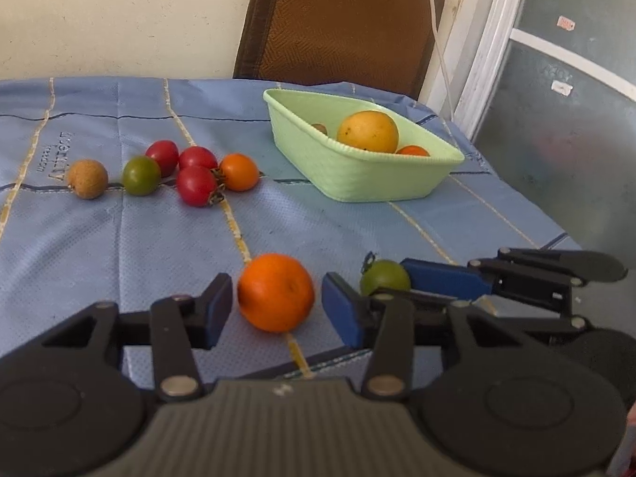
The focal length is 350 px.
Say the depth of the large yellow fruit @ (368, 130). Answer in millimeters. around 317 mm
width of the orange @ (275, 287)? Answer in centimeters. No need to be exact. around 3 cm
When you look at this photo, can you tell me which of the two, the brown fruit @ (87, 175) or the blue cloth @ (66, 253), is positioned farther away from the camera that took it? the brown fruit
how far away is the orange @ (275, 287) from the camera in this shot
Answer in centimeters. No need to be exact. around 14 cm
